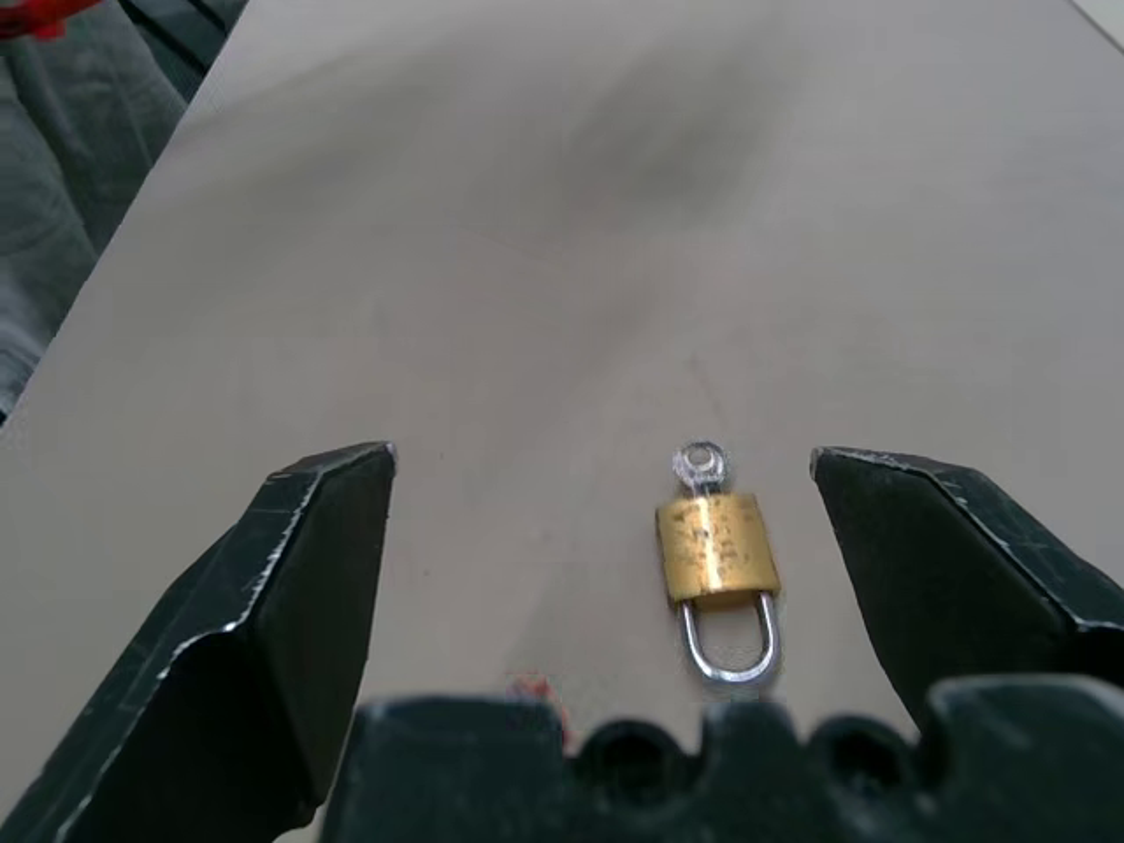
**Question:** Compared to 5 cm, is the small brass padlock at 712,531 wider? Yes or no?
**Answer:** No

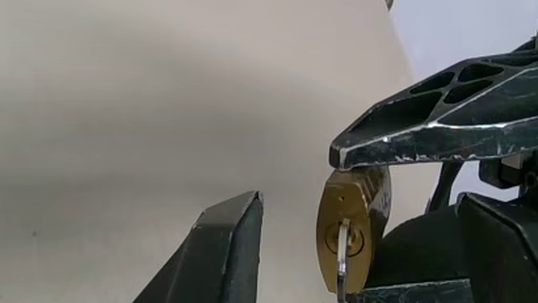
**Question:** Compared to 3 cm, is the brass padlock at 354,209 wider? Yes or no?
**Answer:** No

